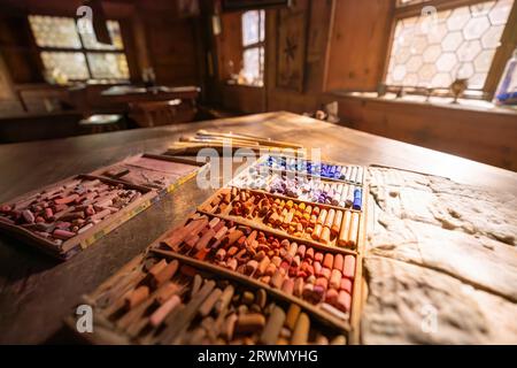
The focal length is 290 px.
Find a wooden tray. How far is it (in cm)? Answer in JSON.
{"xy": [137, 274], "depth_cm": 33.3}
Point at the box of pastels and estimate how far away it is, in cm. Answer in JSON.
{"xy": [198, 308], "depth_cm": 31.2}
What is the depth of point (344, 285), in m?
0.33
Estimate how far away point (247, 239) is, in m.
0.37
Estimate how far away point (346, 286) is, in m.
0.33
